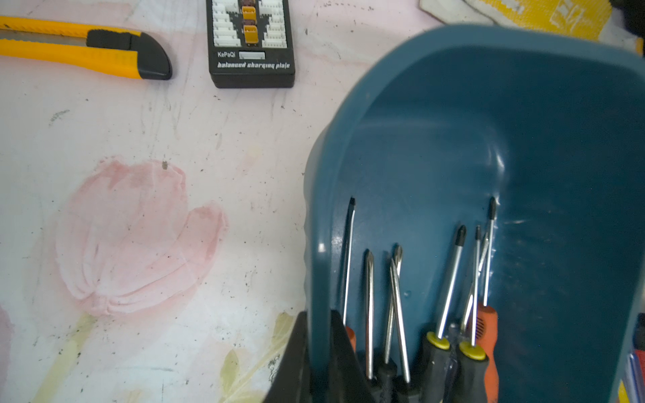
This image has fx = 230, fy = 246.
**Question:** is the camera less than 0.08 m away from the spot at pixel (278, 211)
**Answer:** Nope.

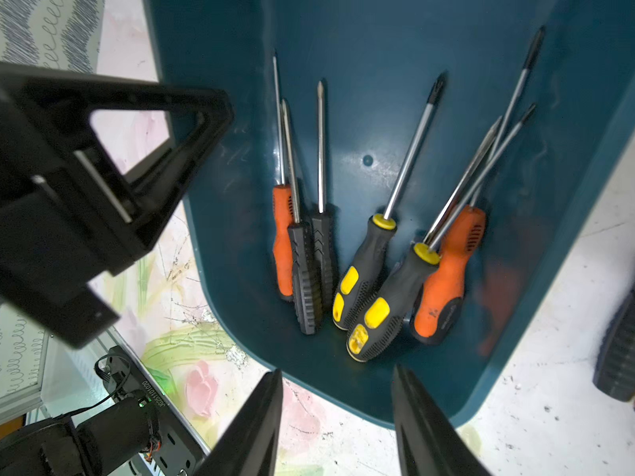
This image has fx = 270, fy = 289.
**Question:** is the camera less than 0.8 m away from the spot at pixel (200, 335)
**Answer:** Yep.

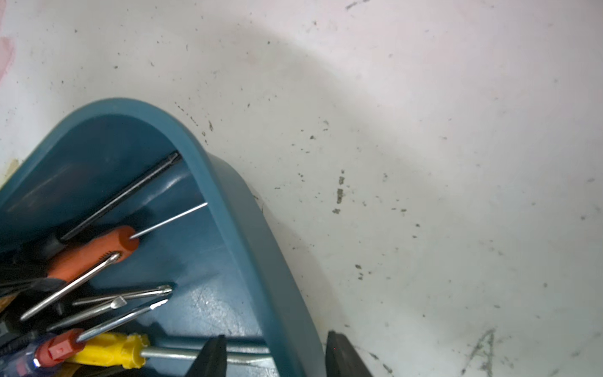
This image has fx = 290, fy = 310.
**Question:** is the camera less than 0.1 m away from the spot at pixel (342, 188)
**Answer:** Nope.

